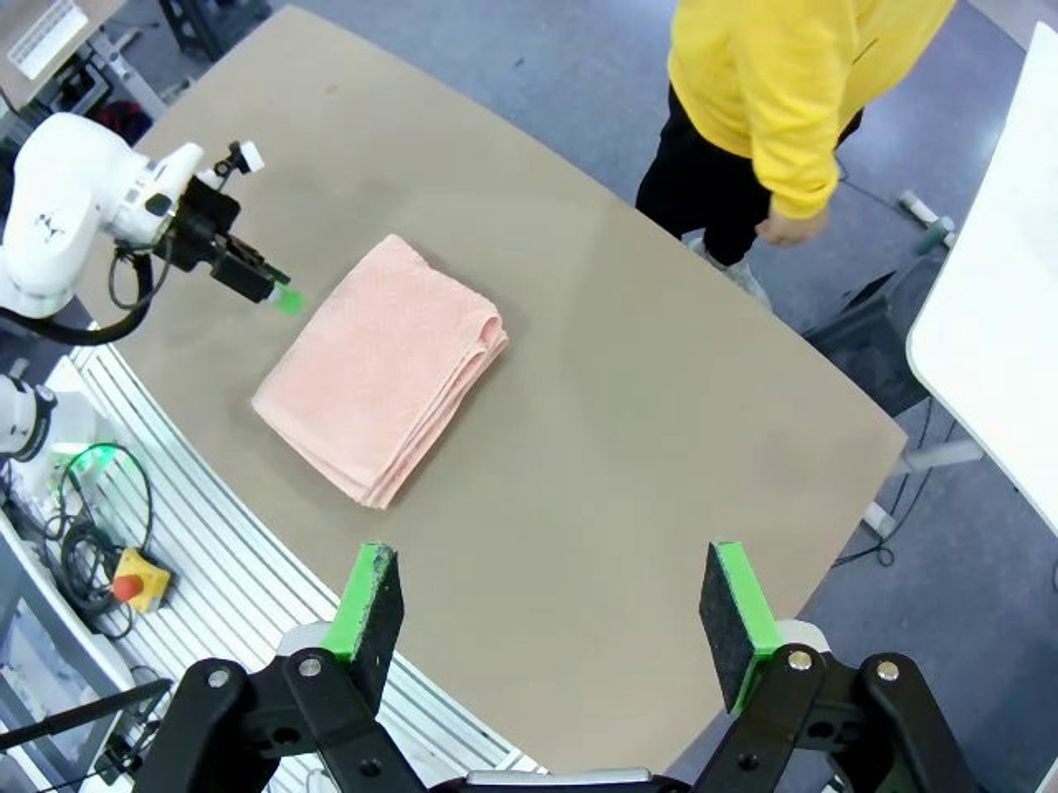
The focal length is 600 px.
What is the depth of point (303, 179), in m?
0.753
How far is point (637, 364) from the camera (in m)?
0.695
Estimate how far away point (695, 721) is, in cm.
61.9
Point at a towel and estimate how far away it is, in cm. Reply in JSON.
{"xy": [372, 380], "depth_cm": 64.1}
